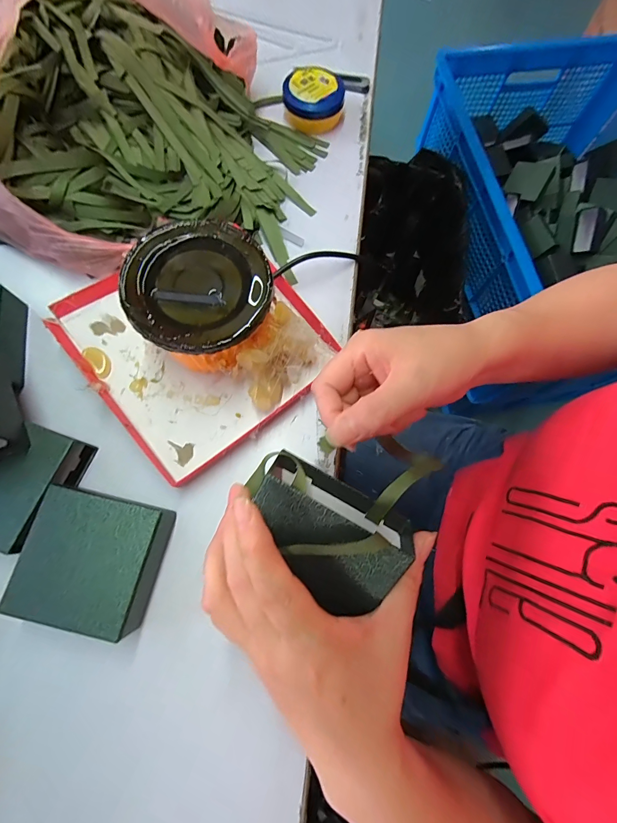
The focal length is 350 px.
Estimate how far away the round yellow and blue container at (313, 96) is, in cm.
42.2
